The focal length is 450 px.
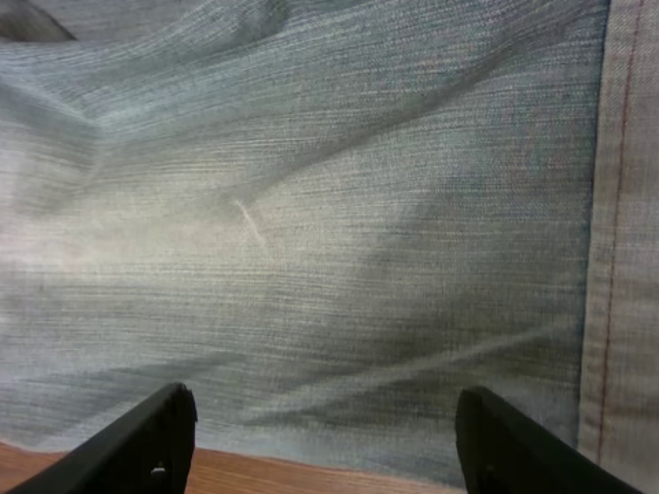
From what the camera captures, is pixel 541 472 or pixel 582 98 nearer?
pixel 541 472

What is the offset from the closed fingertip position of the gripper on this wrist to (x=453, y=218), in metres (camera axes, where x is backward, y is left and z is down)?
(-0.071, -0.047, -0.045)

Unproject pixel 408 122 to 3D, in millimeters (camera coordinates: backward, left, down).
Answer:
(-164, -29, -46)

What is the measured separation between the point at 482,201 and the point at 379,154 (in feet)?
0.137

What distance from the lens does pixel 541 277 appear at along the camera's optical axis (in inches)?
6.28

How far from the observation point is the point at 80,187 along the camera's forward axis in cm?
22.7

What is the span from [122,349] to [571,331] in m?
0.216

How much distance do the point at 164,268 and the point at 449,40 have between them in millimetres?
161

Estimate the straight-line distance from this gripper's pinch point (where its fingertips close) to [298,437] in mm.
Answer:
131

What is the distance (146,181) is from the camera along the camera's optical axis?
0.691 feet

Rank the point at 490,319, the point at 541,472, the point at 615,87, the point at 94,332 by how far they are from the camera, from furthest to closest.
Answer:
the point at 94,332 → the point at 490,319 → the point at 615,87 → the point at 541,472

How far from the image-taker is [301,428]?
8.30 inches

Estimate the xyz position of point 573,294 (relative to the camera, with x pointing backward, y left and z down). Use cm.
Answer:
(-15.7, -8.6, 1.7)

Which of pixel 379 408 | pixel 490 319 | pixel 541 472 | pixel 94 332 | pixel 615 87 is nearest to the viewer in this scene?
pixel 541 472

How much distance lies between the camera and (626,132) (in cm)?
14.1

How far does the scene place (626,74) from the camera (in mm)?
138

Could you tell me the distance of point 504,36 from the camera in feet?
0.482

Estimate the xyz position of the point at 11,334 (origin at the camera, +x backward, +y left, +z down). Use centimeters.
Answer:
(-26.9, 19.5, 5.4)

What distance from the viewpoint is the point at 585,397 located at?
0.163 m

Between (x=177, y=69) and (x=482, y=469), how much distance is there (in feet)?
0.615

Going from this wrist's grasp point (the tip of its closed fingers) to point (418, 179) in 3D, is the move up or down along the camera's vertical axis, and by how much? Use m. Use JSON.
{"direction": "up", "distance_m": 0.060}

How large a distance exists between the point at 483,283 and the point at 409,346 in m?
0.040

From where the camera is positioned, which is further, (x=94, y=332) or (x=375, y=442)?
(x=94, y=332)

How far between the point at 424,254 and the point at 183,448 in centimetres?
11.1

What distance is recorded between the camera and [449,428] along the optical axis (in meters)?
0.183

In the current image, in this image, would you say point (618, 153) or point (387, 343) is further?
point (387, 343)

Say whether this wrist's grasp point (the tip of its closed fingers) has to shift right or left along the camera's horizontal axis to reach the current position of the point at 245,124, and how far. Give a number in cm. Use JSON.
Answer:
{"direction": "left", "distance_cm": 3.4}
